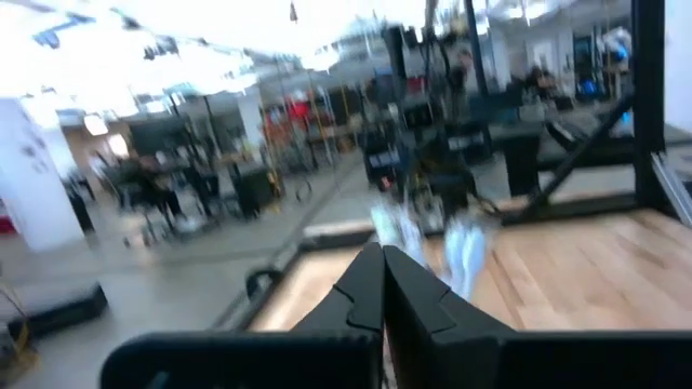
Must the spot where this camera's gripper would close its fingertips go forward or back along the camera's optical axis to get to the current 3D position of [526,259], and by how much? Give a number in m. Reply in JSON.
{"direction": "forward", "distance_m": 0.493}

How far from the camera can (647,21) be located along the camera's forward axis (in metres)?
0.57

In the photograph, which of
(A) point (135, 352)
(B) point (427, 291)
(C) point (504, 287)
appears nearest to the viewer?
(A) point (135, 352)

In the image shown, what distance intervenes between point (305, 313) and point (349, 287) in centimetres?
54.7

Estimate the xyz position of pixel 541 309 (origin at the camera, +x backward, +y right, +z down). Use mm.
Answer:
(-476, 263, 153)

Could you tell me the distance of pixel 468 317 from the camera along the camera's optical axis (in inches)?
2.49

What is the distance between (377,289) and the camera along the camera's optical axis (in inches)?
2.99

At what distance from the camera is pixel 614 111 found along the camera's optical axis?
656mm

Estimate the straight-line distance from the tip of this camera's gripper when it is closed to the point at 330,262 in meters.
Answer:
0.66

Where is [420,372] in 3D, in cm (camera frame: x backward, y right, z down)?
(-6.7, 1.4, 3.4)

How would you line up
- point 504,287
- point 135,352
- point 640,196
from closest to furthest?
point 135,352
point 504,287
point 640,196

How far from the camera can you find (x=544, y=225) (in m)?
0.71

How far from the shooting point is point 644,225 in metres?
0.63

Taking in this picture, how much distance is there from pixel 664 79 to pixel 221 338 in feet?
2.68

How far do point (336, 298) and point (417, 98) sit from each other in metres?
0.52

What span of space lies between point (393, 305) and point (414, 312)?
0.055ft

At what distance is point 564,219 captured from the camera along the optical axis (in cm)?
71.2

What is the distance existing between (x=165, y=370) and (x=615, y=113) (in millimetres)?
830

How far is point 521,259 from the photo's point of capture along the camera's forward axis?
1.983 ft

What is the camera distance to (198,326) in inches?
83.98

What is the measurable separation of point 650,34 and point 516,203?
379mm

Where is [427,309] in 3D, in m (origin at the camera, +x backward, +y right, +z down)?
(-0.066, 0.015, 0.021)

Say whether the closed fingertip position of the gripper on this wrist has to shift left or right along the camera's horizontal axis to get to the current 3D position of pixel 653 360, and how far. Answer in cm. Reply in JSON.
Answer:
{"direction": "right", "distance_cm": 2.1}

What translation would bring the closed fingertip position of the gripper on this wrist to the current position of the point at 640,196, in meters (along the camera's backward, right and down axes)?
(-0.572, 0.564, -0.023)

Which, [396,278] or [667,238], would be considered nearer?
[396,278]

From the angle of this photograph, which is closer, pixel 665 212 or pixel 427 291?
pixel 427 291

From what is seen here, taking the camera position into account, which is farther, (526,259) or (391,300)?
(526,259)
